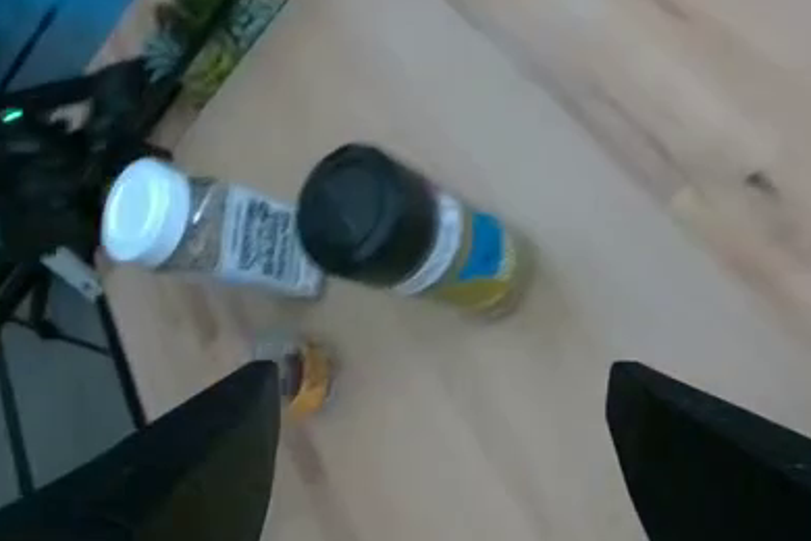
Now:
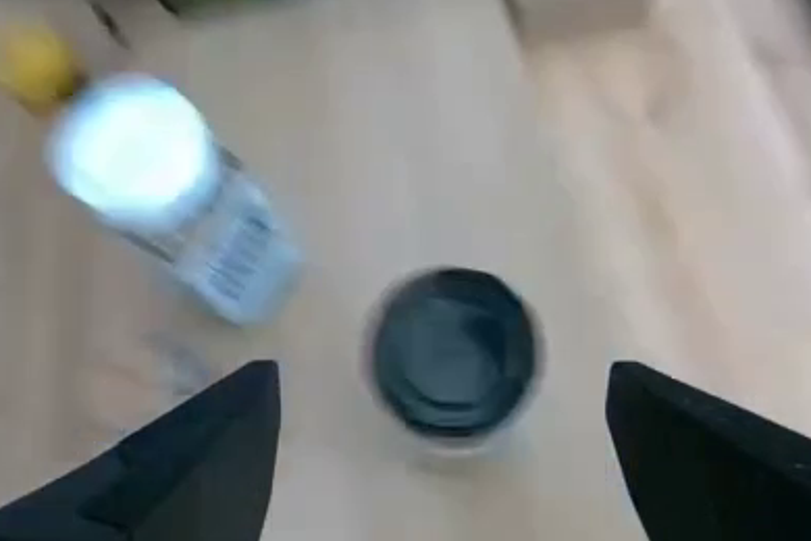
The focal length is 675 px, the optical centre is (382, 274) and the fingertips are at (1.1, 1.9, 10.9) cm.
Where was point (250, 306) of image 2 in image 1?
[298, 275]
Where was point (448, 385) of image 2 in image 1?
[355, 230]
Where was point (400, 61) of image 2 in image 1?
[335, 29]
